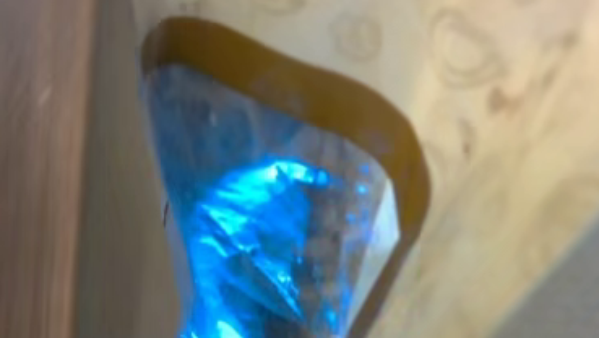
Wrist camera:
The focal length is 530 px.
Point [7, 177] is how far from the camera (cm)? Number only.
21.0
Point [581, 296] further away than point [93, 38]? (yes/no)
no
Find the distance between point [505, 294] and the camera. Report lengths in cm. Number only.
23.0
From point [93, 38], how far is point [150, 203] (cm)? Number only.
9.3
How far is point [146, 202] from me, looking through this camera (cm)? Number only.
26.2
